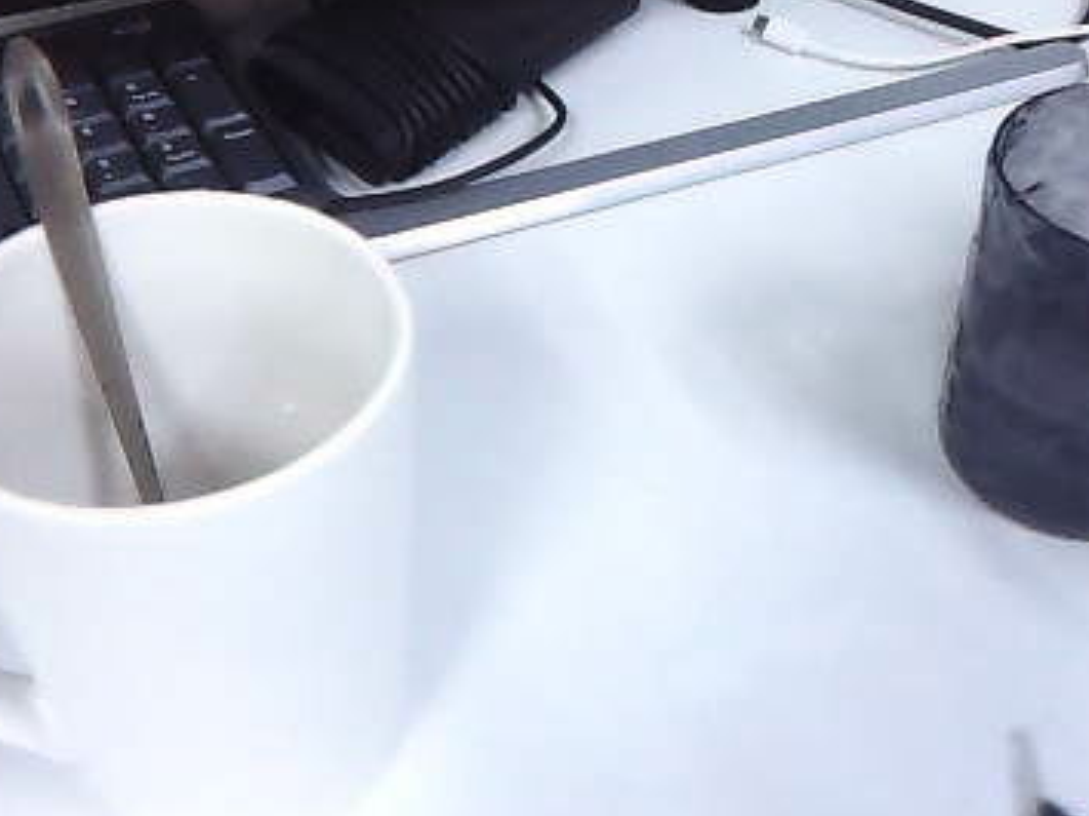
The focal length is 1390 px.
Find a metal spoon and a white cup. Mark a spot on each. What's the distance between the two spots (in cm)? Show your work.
Metal spoon: at (35, 106), depth ~ 24.6 cm
White cup: at (207, 635), depth ~ 23.8 cm
Gap in the image plane ~ 9.7 cm
Depth gap = 24.6 - 23.8 = 0.8 cm
Straight-line distance = sqrt(gap in the image plane**2 + depth gap**2) = sqrt(9.7**2 + 0.8**2) = 9.7 cm
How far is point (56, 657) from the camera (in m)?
0.25
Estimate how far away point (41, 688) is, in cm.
27.0
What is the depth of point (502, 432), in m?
0.40
